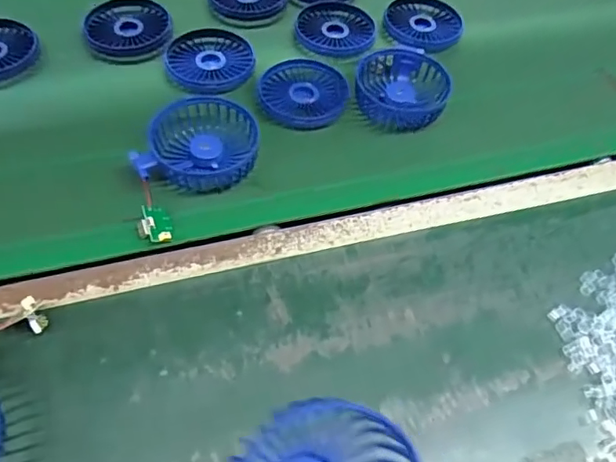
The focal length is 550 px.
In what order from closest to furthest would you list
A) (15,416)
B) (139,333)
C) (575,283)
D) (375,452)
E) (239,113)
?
(375,452) < (15,416) < (139,333) < (575,283) < (239,113)

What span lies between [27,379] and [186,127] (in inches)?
8.87

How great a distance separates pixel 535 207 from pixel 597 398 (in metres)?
0.162

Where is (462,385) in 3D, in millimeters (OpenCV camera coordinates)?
(104, 104, 372)

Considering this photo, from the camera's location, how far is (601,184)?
19.13 inches

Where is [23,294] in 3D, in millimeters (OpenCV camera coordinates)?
(-197, 44, 382)

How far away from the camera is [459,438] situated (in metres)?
0.350

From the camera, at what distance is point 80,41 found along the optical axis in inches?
21.33

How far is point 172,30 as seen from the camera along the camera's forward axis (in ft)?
1.855

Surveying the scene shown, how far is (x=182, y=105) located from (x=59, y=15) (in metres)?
0.195

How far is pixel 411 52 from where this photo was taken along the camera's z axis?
53.6 cm

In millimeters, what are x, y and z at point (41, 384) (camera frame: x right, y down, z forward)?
(-166, 96, 345)

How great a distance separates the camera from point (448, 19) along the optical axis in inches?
24.13

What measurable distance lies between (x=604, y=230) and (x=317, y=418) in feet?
1.067

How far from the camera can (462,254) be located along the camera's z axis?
424mm

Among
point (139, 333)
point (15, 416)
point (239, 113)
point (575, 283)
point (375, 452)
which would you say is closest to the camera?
point (375, 452)

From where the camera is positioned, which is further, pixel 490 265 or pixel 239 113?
pixel 239 113

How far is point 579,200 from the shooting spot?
474 mm

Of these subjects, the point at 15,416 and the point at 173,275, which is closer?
the point at 15,416

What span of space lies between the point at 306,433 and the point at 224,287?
0.167 metres

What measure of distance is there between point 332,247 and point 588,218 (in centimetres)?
22.4

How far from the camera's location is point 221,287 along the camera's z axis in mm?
397

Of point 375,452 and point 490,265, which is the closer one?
point 375,452
